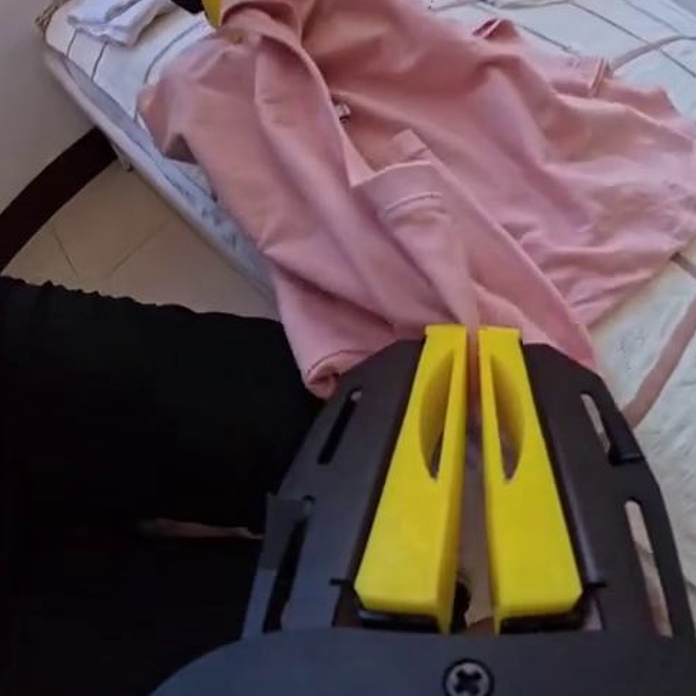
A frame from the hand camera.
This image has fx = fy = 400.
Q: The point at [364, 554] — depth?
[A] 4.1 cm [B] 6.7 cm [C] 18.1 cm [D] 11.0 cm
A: B
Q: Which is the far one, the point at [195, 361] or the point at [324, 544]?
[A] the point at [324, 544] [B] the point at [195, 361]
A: B
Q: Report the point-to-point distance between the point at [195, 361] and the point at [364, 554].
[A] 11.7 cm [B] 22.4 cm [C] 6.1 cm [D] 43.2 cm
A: B
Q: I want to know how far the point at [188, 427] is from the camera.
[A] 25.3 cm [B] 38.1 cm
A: A
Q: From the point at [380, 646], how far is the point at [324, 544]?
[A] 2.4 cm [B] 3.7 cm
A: A
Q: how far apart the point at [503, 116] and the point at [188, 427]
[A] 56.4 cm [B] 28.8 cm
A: B
